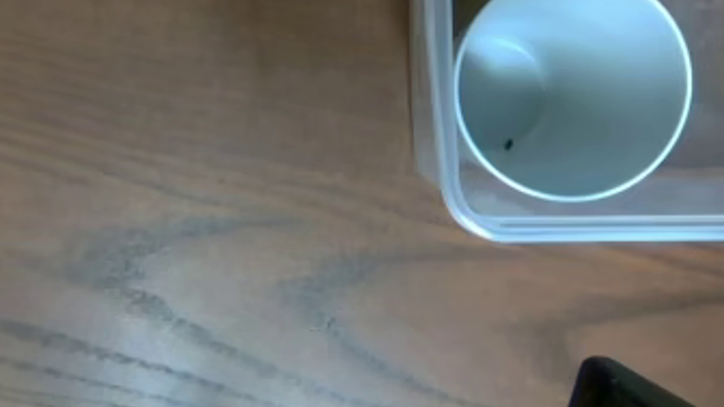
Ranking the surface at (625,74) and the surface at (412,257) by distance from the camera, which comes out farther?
surface at (412,257)
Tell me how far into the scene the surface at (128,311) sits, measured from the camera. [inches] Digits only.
12.2
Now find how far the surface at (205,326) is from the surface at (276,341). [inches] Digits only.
1.3
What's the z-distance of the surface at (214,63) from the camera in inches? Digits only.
12.0
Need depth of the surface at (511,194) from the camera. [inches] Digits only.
9.8
